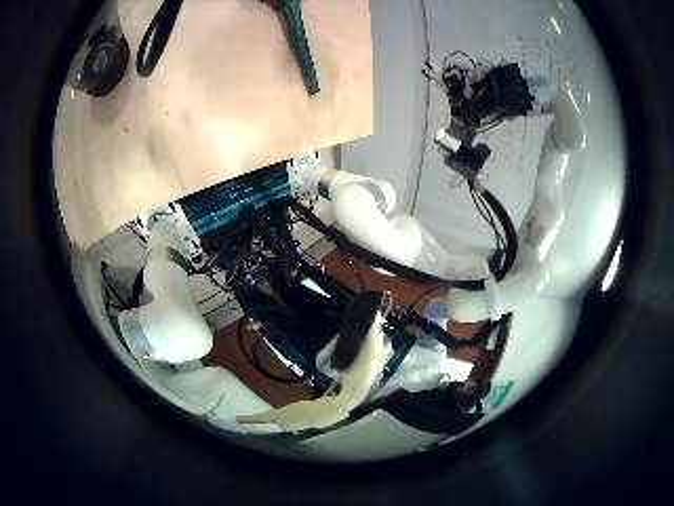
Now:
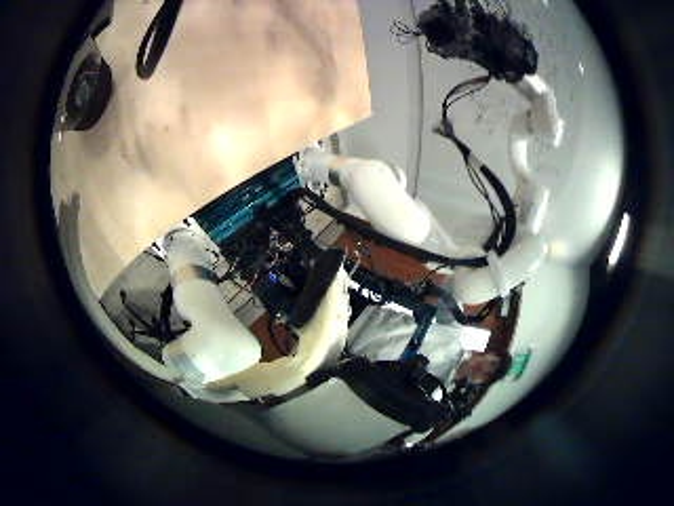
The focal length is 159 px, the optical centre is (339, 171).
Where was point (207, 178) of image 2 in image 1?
[199, 168]
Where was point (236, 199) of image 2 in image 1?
[225, 194]
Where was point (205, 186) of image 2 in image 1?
[198, 175]
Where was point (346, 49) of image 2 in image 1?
[355, 65]
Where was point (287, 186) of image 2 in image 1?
[277, 192]
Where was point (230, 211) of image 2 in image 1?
[216, 206]
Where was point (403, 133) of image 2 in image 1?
[404, 155]
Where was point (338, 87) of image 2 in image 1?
[342, 101]
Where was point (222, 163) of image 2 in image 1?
[216, 156]
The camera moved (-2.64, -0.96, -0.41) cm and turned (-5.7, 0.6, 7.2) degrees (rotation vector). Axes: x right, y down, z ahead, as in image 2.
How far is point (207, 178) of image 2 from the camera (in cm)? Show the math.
Same point in image 1: (199, 168)
Lens distortion: too large to triangulate
Depth ≈ 26.8 cm
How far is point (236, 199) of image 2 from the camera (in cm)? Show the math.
Same point in image 1: (225, 194)
Lens distortion: too large to triangulate
Depth ≈ 37.5 cm
